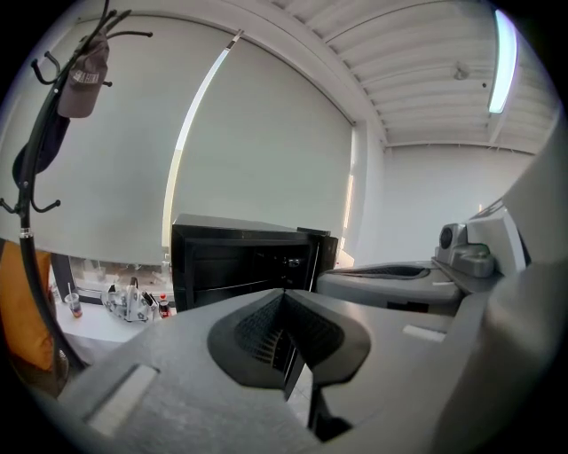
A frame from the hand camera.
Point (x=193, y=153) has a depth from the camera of 59.7 centimeters.
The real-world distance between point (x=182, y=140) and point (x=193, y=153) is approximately 9.7 centimeters.
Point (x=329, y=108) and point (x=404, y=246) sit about 239.3 centimeters from each other.
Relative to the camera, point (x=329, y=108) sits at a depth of 122.9 centimeters.
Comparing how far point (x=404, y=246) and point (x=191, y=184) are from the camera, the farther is point (x=404, y=246).
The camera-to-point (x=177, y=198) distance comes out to 58.9 centimeters.
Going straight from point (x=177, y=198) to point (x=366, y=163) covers 195.7 centimeters.
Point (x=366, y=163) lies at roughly 145.9 centimeters from the camera.
